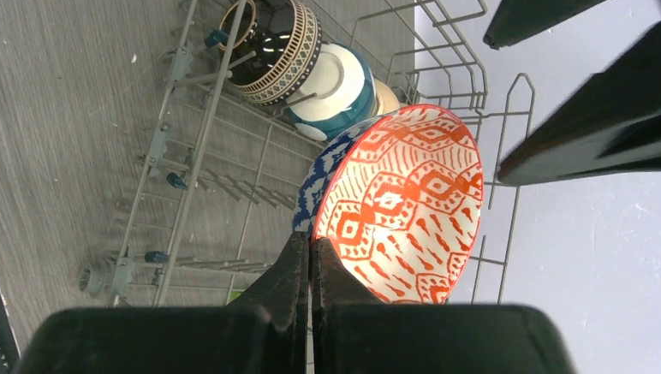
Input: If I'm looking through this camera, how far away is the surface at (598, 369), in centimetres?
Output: 67
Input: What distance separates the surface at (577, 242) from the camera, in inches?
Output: 26
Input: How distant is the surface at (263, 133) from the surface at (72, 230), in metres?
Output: 0.24
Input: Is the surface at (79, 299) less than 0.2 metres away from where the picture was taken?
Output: No.
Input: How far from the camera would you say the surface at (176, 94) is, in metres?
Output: 0.40
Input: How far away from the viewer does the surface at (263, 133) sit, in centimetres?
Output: 49
